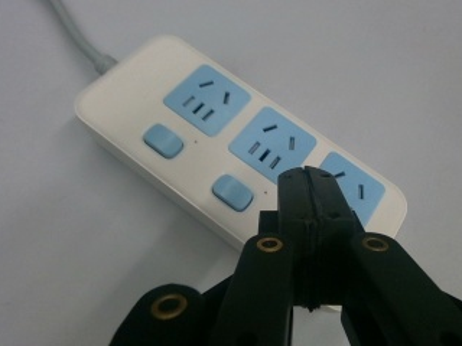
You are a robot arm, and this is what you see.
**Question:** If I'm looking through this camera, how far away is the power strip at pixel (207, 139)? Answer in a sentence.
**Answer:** In this image, the depth of the power strip at pixel (207, 139) is roughly 155 mm.

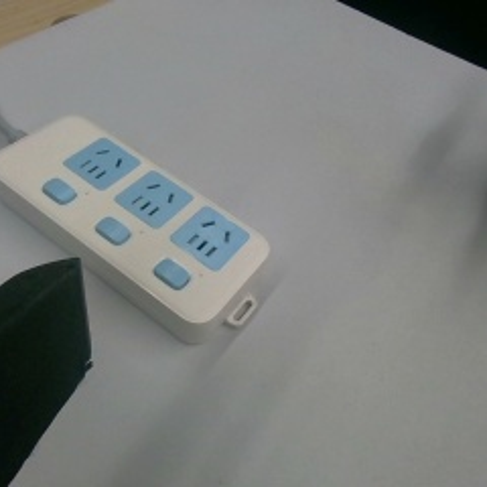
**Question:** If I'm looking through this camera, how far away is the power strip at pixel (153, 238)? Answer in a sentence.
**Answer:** In this image, the depth of the power strip at pixel (153, 238) is roughly 245 mm.

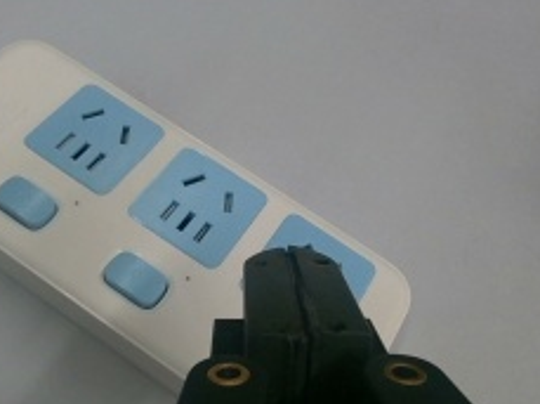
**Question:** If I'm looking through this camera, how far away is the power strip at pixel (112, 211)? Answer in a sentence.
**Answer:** In this image, the depth of the power strip at pixel (112, 211) is roughly 161 mm.

